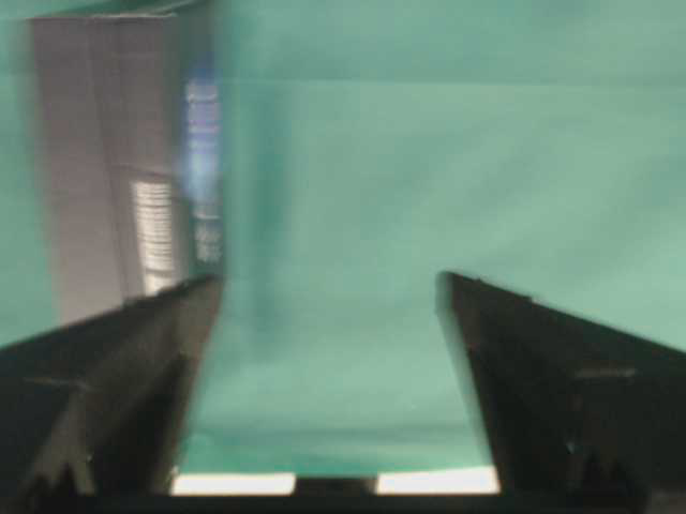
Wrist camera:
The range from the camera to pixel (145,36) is twenty-four centimetres.
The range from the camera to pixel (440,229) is thirty-seven centimetres.
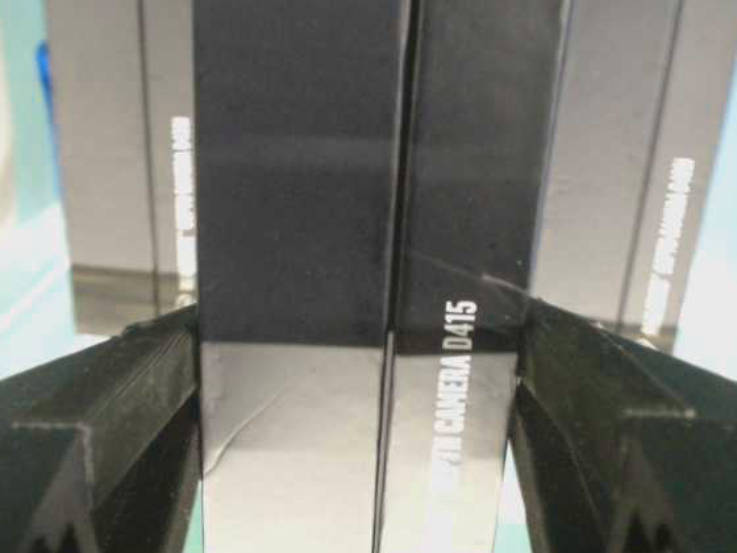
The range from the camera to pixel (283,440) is fourteen centimetres.
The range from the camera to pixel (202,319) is thirteen centimetres.
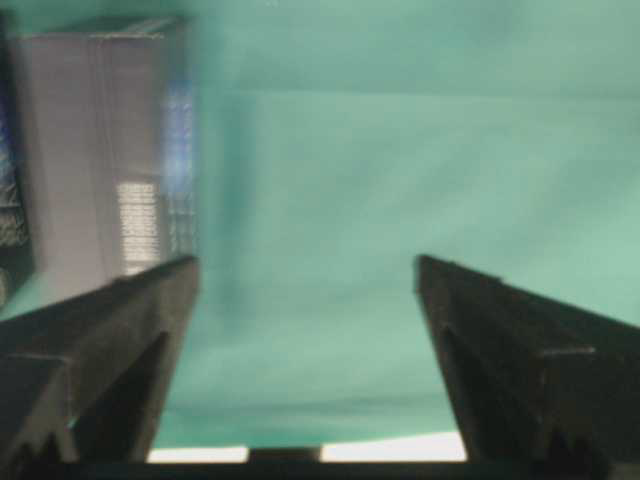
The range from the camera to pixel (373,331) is forty-one centimetres.
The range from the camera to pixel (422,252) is thirty-nine centimetres.
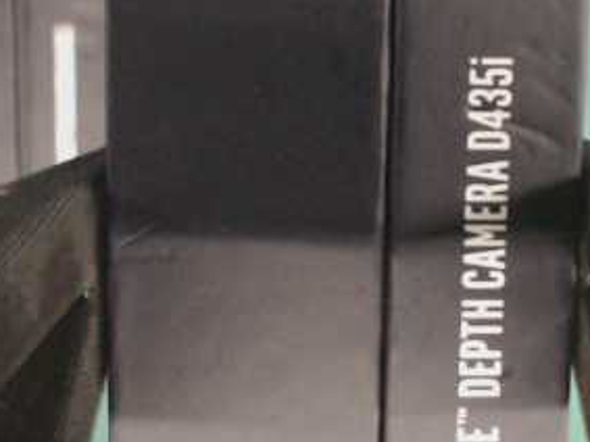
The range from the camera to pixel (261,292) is fourteen centimetres.
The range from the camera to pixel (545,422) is fourteen centimetres.
